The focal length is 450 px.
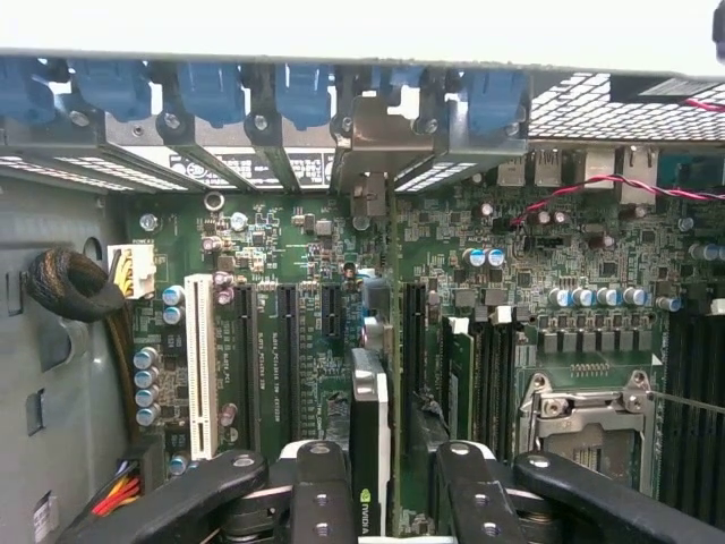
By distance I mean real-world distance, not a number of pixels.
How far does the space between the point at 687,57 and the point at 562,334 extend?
0.581 feet

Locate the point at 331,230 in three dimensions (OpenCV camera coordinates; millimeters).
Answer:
(-15, -23, 216)

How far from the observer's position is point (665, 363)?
0.238 m

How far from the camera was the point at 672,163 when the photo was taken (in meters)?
0.222

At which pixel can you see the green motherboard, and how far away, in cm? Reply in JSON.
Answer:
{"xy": [284, 251], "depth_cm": 21.6}

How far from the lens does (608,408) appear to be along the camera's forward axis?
0.764 ft

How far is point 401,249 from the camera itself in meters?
0.221

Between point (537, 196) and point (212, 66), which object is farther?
point (537, 196)

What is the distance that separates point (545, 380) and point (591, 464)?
54 mm

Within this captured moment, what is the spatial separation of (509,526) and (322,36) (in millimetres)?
85

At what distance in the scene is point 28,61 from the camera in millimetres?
89

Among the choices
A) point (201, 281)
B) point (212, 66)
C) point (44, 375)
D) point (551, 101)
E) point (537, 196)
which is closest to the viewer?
point (212, 66)

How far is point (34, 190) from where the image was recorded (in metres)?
0.153

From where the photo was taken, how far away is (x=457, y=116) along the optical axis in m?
0.107

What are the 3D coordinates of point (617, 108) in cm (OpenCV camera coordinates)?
(8.2, -5.4, 14.1)

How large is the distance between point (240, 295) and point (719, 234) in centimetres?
25.0

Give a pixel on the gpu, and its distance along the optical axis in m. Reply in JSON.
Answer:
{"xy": [368, 455], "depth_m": 0.138}

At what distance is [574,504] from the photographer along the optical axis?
87mm

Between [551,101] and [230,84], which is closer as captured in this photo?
[230,84]
